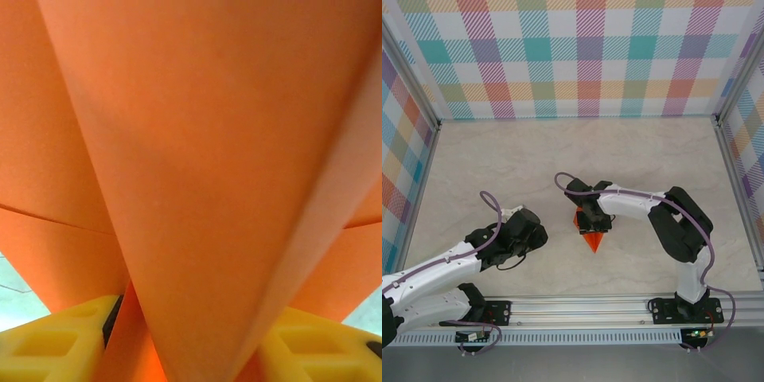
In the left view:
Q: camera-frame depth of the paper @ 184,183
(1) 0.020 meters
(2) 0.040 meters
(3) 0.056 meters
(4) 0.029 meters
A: 3
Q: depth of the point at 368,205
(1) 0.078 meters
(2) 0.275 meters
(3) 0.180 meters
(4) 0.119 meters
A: 1
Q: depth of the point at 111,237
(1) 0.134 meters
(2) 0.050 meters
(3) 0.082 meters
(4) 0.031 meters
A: 3
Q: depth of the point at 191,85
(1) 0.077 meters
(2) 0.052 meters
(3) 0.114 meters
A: 2
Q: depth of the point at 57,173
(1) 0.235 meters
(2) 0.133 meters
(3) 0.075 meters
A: 3
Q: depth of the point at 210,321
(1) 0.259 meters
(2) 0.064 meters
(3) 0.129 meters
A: 2
